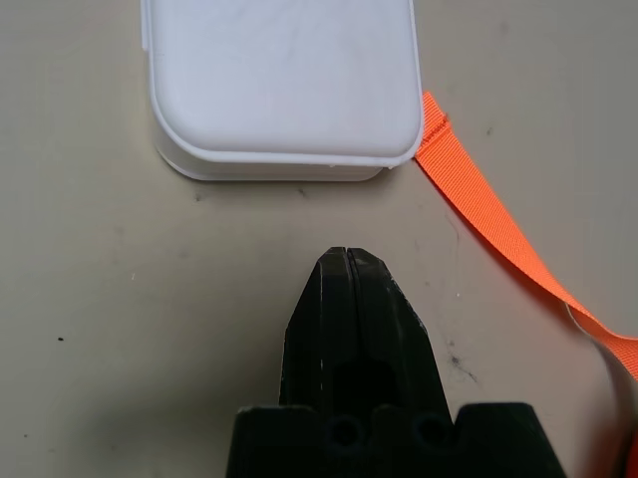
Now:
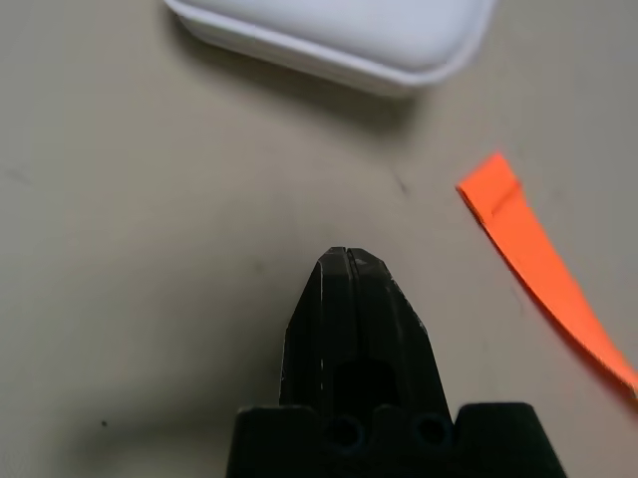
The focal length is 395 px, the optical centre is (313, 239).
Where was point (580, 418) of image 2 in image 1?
[519, 327]
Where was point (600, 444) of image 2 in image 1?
[537, 349]
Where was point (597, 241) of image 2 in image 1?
[528, 169]
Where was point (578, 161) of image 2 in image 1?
[507, 97]
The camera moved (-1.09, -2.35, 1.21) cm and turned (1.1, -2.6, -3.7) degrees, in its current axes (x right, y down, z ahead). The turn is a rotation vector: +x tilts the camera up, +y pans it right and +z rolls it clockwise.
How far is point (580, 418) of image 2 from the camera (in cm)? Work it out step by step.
Same point in image 1: (519, 327)
Lens distortion: small
Without the rotation = (519, 327) rotated by (-1.1, 2.6, 3.7) degrees = (537, 351)
Disparity in y = 351 - 418 = -67 px
Pixels from centre = 351 - 239 = 112 px
Depth = (focal length * move down - pixels from centre * move ahead) / disparity = (395 * (-2.35) - 112 * 1.21) / (-67) = (-928.25 - 135.52) / (-67) = -1063.77 / (-67) = 15.9 cm
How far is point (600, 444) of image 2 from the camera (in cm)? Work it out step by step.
Same point in image 1: (537, 349)
Lens distortion: small
Without the rotation = (537, 349) rotated by (-1.1, 2.6, 3.7) degrees = (555, 376)
Disparity in y = 376 - 444 = -68 px
Pixels from centre = 376 - 239 = 137 px
Depth = (focal length * move down - pixels from centre * move ahead) / disparity = (395 * (-2.35) - 137 * 1.21) / (-68) = (-928.25 - 165.77) / (-68) = -1094.02 / (-68) = 16.1 cm
